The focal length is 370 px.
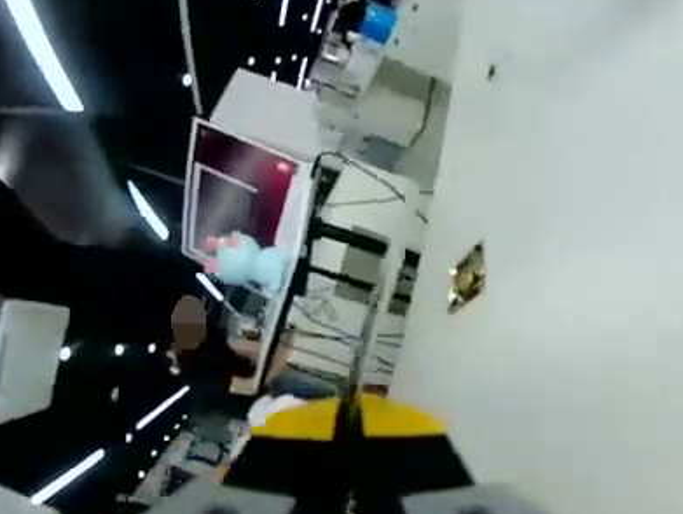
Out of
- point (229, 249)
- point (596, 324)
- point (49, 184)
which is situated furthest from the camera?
point (49, 184)

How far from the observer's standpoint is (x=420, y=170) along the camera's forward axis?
11.104 ft

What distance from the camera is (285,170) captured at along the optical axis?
2.075ft

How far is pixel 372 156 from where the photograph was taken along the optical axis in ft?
14.730

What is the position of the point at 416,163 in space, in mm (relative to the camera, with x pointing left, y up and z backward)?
(-758, 938, -3556)

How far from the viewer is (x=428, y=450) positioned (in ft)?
0.247

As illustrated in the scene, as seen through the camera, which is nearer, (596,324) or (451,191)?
(596,324)

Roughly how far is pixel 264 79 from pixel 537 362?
5230mm

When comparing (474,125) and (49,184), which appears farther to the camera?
(49,184)

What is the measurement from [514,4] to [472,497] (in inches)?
23.78

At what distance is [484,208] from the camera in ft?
1.229

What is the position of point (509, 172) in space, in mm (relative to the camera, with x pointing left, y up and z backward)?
(-172, 85, -341)

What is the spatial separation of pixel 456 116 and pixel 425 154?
297.1cm

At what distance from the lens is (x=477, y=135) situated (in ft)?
1.465

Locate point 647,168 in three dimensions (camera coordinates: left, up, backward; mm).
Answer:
(-189, 51, -163)

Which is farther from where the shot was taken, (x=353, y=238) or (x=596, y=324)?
(x=353, y=238)

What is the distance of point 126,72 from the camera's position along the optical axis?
103.75 inches

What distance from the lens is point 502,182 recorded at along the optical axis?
1.150 ft

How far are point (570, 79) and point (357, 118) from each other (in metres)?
3.749

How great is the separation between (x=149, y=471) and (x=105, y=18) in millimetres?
6278

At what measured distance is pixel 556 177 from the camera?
0.261 meters

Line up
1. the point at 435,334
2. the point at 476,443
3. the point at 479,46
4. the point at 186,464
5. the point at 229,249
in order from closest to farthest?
the point at 476,443
the point at 435,334
the point at 229,249
the point at 479,46
the point at 186,464

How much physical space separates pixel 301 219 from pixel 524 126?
0.313 meters
